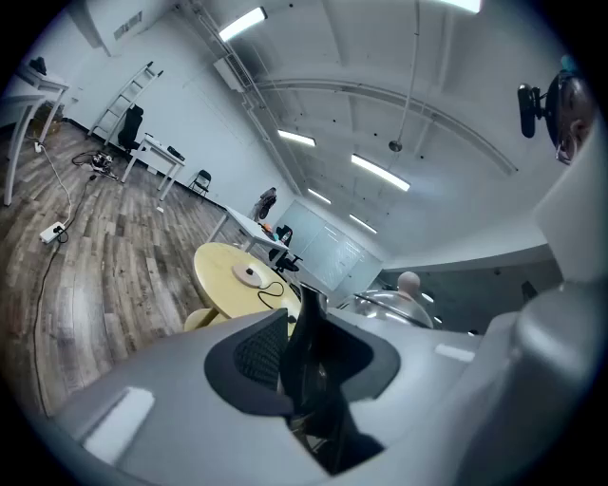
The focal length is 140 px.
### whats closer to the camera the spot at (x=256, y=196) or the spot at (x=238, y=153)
spot at (x=238, y=153)

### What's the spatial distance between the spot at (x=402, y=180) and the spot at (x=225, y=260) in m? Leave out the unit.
2.8

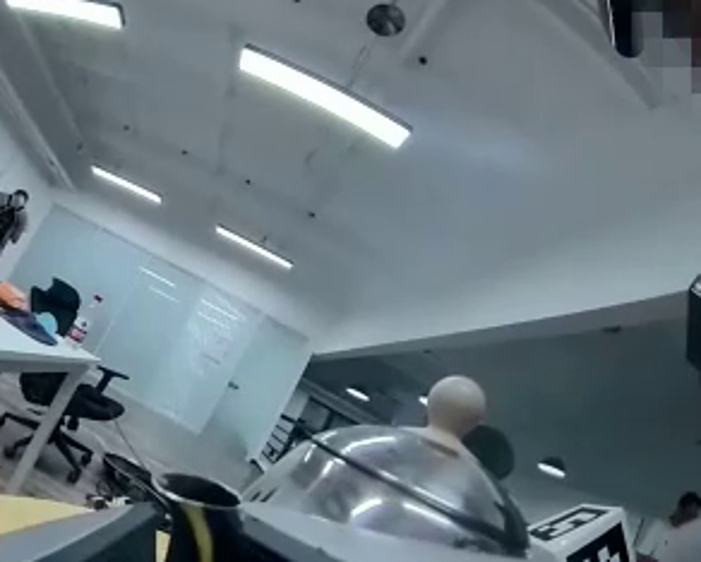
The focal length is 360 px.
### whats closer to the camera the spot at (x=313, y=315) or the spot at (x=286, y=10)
spot at (x=286, y=10)

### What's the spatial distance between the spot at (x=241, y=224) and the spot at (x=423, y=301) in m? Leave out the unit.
3.1

